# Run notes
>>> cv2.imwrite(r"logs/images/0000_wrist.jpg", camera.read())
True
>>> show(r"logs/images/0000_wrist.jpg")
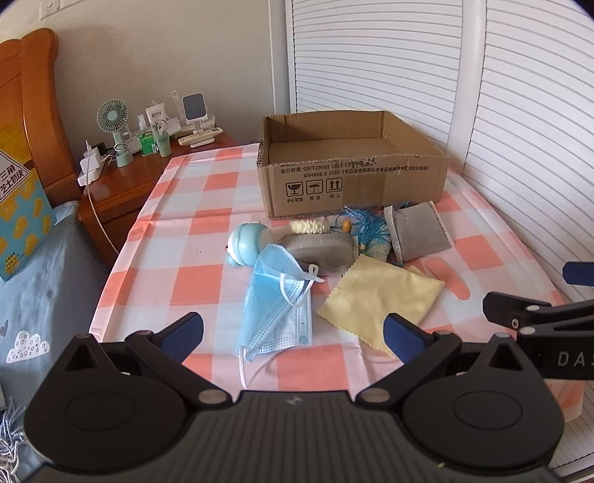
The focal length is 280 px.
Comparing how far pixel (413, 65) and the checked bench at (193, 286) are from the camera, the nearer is the checked bench at (193, 286).
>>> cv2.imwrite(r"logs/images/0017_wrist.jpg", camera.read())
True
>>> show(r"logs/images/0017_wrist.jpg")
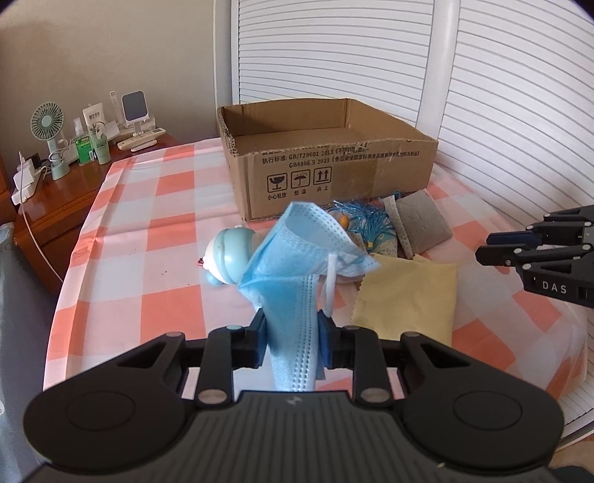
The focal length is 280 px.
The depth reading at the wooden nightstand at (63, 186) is 0.483 m.
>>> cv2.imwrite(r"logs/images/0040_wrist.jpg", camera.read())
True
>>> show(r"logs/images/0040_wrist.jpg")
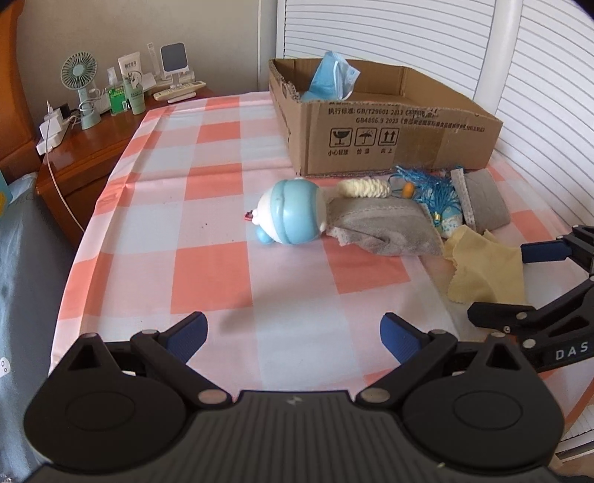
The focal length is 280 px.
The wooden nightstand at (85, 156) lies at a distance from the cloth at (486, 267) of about 0.647 m.
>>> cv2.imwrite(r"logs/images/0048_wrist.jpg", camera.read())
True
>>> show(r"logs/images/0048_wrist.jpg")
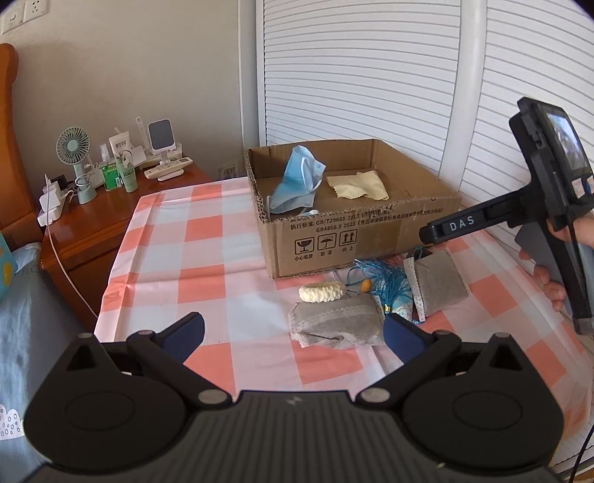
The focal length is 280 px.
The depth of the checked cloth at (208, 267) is 0.326 m.
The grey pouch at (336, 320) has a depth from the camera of 0.239 m.
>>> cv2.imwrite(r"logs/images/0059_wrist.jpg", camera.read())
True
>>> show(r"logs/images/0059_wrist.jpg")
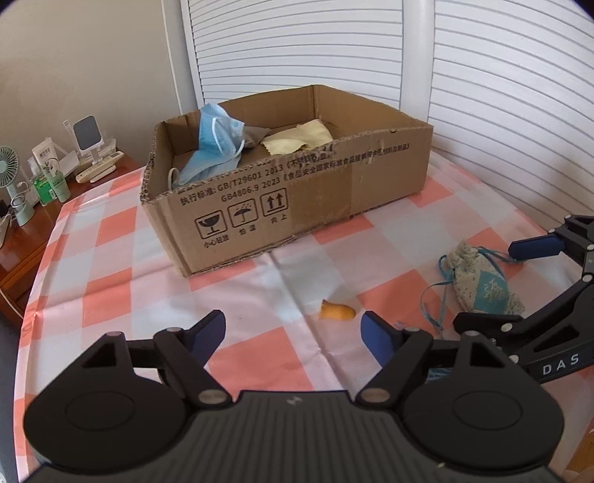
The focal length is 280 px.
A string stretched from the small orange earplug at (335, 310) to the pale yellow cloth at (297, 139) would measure 0.223 m.
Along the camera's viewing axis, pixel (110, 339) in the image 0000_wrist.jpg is 0.229 m out.
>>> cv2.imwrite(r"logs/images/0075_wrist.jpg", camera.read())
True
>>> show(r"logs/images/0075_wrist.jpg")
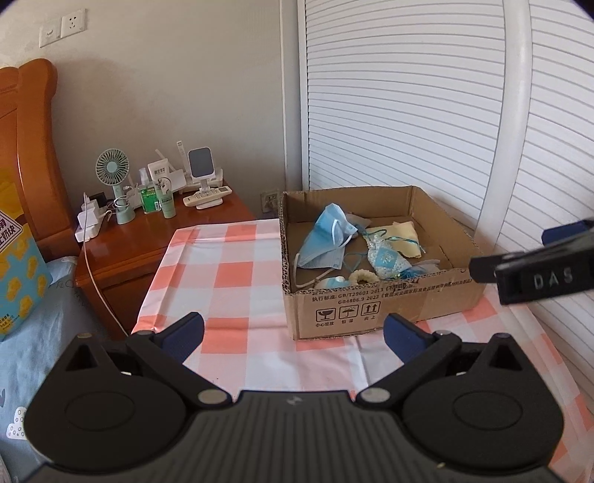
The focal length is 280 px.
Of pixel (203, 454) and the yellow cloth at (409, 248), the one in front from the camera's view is pixel (203, 454).
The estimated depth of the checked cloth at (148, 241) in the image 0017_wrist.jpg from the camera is 0.265 m.
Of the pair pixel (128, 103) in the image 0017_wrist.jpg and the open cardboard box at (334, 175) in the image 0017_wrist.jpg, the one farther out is pixel (128, 103) in the image 0017_wrist.jpg.
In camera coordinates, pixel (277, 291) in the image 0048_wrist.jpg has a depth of 0.297 m.
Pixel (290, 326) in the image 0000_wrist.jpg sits 0.230 m from the camera.
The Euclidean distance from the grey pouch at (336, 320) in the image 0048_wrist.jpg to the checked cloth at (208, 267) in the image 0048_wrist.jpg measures 0.171 m.
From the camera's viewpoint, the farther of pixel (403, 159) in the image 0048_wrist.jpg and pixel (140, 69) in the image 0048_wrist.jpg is pixel (140, 69) in the image 0048_wrist.jpg.
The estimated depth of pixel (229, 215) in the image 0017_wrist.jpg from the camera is 0.302 m.
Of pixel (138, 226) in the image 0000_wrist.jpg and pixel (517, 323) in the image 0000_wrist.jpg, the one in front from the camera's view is pixel (517, 323) in the image 0000_wrist.jpg.
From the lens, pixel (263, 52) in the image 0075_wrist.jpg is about 0.802 m away.
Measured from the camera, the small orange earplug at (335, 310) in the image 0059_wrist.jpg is 0.175 m away.
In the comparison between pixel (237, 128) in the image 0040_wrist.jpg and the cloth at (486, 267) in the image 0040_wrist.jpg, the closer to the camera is the cloth at (486, 267) in the image 0040_wrist.jpg.
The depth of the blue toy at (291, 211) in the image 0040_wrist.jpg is 0.174 m.
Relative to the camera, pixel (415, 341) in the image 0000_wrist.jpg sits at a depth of 0.100 m.
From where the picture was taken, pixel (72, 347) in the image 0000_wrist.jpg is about 0.067 m away.
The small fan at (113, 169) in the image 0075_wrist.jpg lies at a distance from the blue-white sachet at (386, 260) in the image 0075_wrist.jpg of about 0.710 m.
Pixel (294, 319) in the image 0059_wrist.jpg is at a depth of 0.182 m.
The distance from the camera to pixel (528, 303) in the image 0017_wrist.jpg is 0.204 m.
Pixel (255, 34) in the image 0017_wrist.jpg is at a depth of 0.709 m.
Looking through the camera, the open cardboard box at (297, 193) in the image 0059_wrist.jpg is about 0.205 m away.
